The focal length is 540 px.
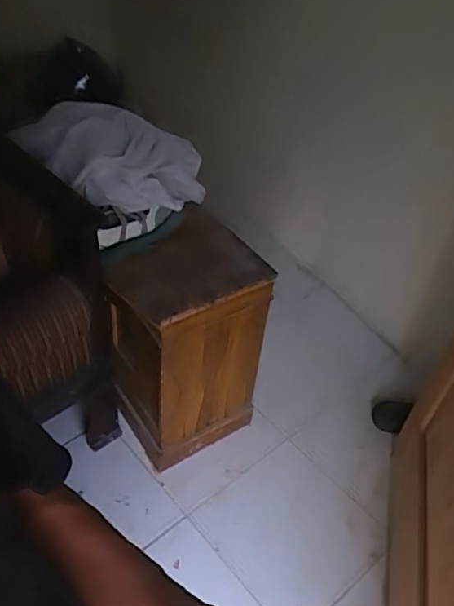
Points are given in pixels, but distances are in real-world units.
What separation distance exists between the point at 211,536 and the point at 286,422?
0.417 meters

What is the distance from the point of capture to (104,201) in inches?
48.70

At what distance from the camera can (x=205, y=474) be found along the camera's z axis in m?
1.526

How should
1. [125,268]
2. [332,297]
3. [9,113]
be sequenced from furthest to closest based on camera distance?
[332,297] → [9,113] → [125,268]

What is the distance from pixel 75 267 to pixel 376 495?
1.029 meters

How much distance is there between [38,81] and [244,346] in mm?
1050

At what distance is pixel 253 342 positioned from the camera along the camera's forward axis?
1380mm

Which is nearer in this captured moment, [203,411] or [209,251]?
[209,251]

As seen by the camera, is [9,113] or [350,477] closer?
[350,477]

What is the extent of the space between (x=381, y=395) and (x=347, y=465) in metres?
0.266

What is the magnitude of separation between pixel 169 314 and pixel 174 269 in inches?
5.23

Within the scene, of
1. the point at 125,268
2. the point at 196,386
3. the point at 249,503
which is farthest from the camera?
the point at 249,503

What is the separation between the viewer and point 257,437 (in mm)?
1619

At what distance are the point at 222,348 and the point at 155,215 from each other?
360 mm

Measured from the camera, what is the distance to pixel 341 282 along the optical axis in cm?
216.4

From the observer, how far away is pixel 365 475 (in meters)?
1.557

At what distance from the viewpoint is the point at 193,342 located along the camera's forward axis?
4.063ft

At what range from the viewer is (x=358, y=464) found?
1.577m

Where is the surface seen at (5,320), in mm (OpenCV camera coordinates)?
(-558, 45, 1321)

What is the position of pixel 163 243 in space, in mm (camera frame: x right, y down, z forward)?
(-153, -142, 1297)

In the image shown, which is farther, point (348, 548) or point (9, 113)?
point (9, 113)

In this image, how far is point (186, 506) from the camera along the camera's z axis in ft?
4.704

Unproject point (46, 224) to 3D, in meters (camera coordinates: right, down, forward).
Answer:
(-0.419, -0.182, 1.237)
